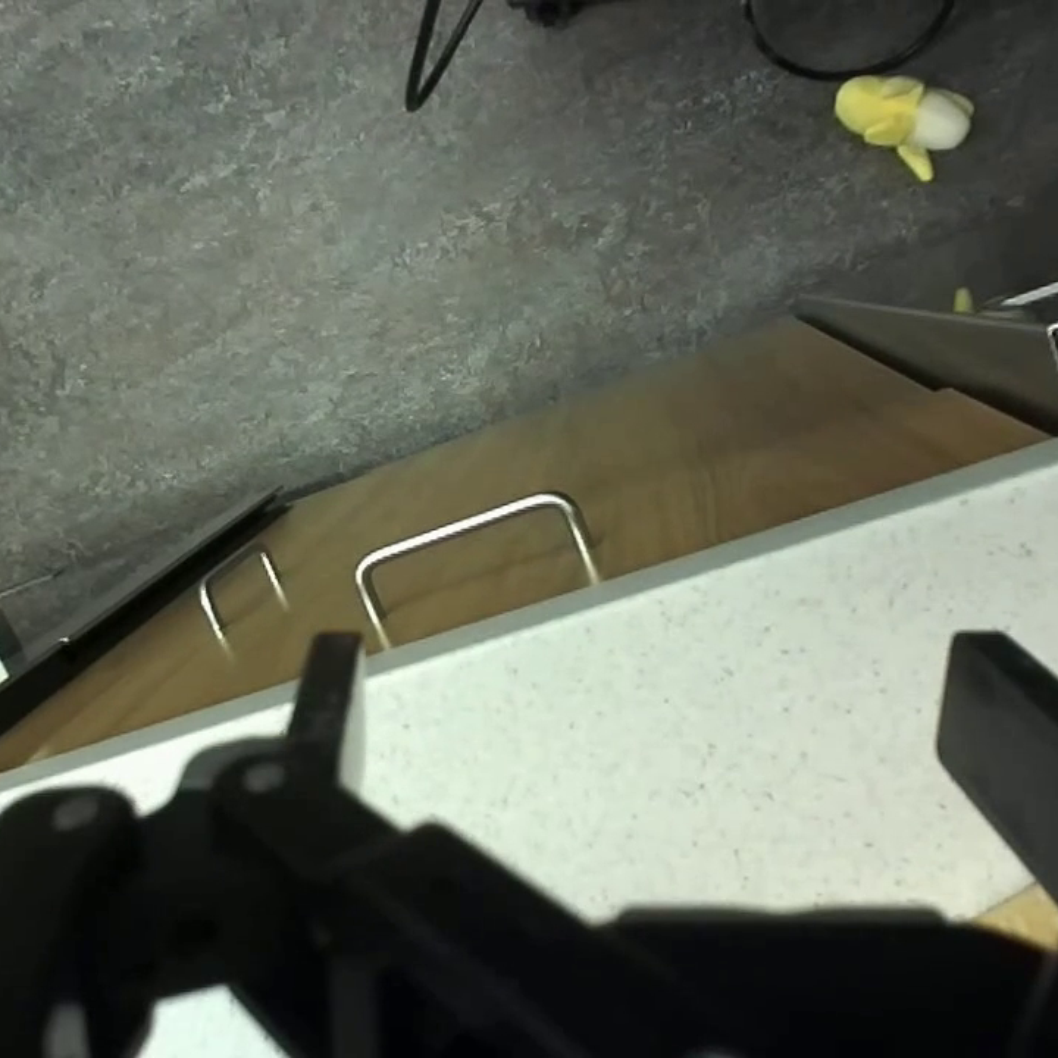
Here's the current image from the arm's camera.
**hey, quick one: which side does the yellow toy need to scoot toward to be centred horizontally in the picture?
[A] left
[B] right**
[A]

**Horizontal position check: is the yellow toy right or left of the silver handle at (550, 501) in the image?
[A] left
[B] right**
[B]

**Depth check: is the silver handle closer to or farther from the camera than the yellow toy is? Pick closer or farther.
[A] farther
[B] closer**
[B]

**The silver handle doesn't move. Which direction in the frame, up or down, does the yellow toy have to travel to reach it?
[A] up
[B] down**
[B]

